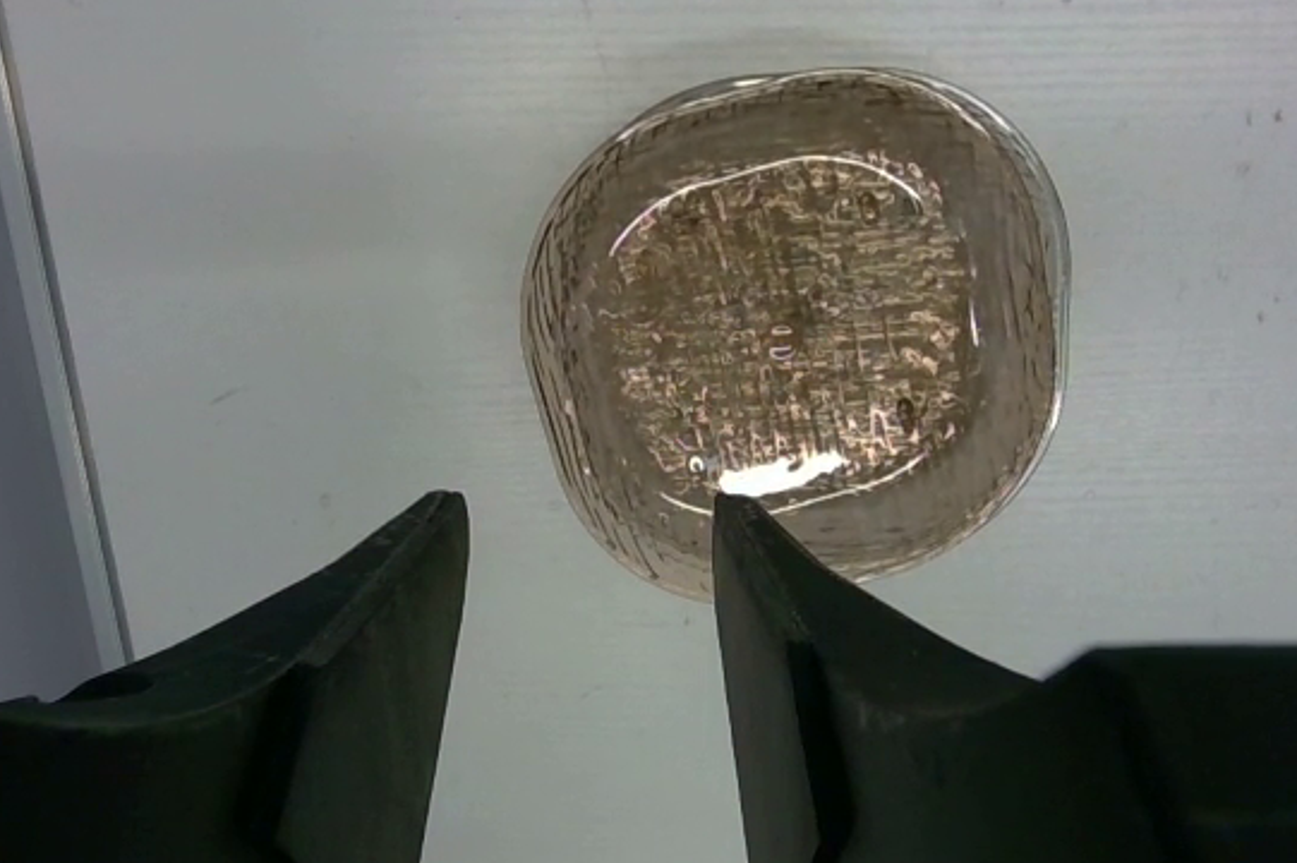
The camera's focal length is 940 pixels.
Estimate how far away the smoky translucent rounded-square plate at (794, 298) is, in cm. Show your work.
Physical span ~ 16.0 cm
Edges: (528, 364), (1065, 292)
Apparent span = sqrt((1065 - 528)**2 + (364 - 292)**2) = 542 px
Distance from the camera = focal length * physical span / apparent span = 940 * 16.0 / 542 = 27.7 cm
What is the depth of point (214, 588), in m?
0.33
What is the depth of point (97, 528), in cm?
32.8
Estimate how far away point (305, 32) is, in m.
0.27
